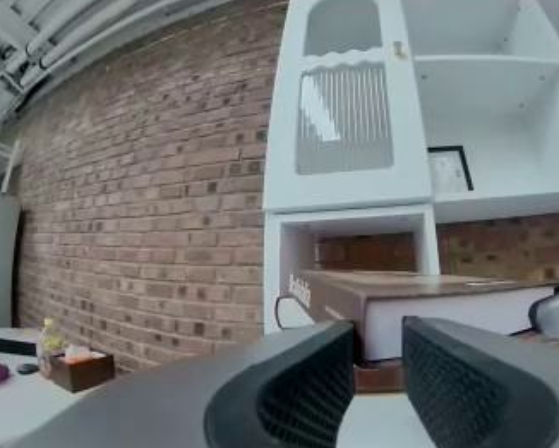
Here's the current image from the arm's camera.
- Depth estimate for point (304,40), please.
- 0.522m
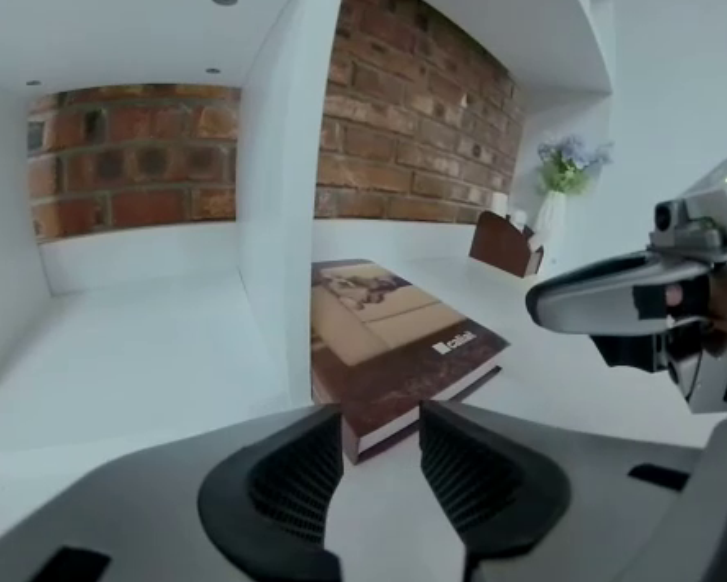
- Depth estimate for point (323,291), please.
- 0.251m
